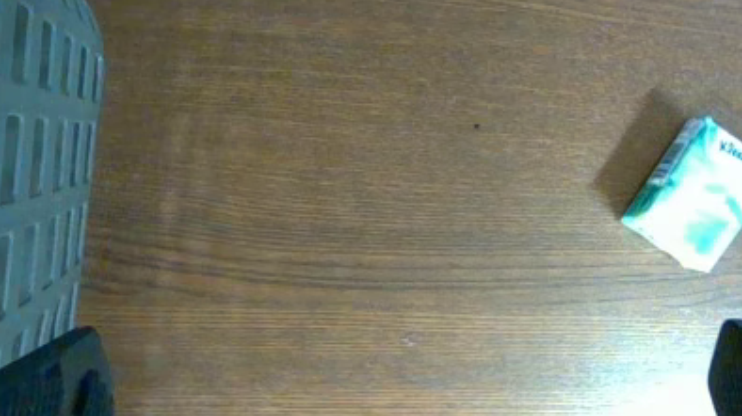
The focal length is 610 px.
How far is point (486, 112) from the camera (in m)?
0.355
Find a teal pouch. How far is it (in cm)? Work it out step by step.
Location: (695, 204)
Edges: (662, 248), (739, 139)
Apparent size = √((739 − 662)² + (248 − 139)²) = 133 px
Actual size ≈ 7.6 cm
Distance from the camera = focal length × actual size / apparent size = 610 × 7.6 / 133 = 34.9 cm
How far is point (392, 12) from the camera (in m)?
0.348
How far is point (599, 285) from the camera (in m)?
0.364
